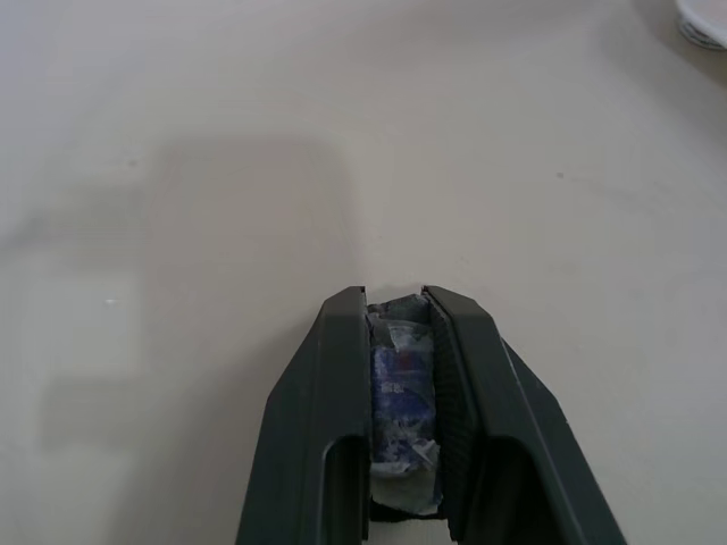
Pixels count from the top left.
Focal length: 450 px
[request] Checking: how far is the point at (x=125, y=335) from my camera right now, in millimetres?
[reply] around 101 millimetres
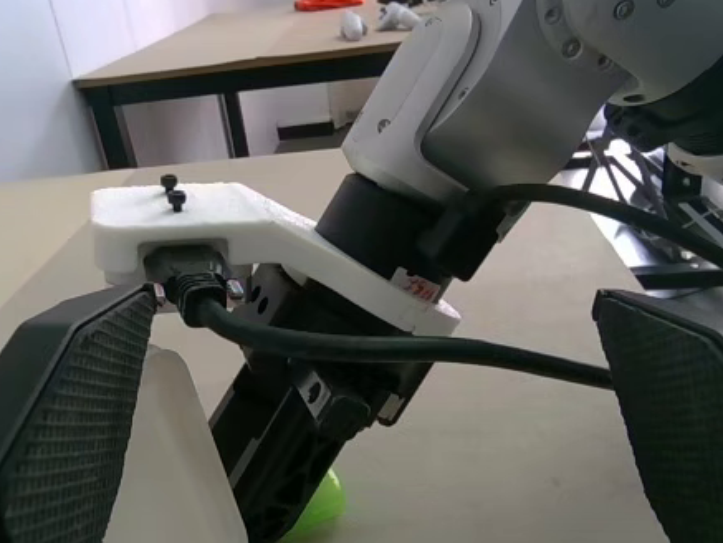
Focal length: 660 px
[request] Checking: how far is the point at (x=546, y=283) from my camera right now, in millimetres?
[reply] around 388 millimetres
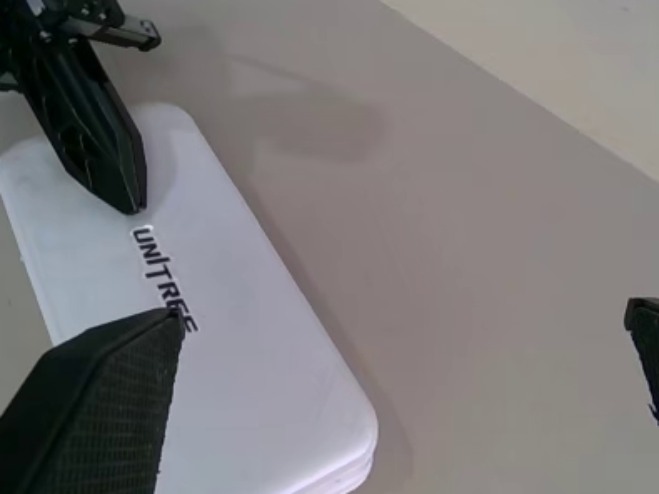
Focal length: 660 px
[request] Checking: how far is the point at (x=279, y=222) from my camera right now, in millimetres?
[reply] around 303 millimetres
